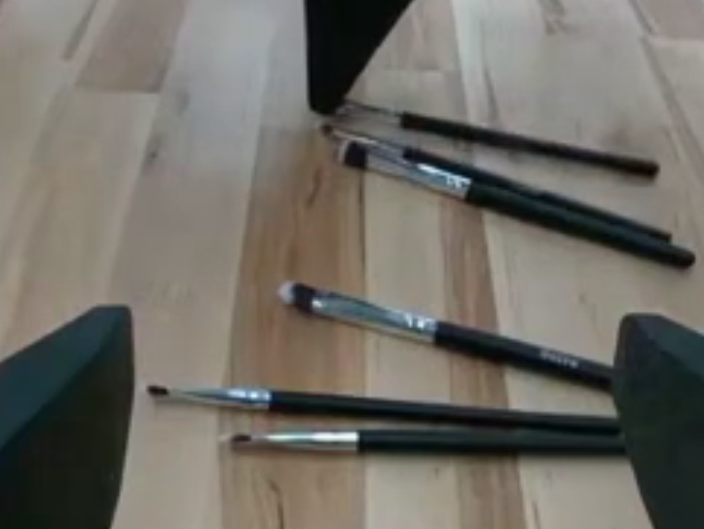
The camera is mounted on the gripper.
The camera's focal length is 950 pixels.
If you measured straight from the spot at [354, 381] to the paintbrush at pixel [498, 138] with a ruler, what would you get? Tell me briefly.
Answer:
Straight line: 5.5 in.
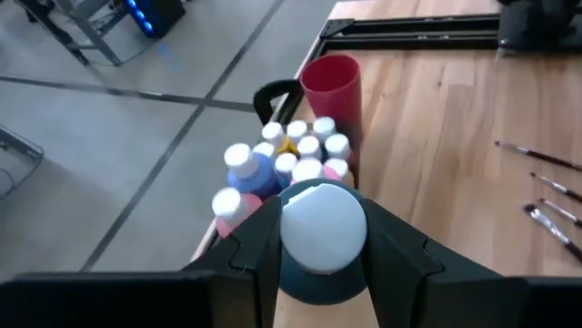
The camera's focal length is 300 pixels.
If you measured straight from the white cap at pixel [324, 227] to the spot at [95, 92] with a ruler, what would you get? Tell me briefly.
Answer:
Straight line: 131.6 in.
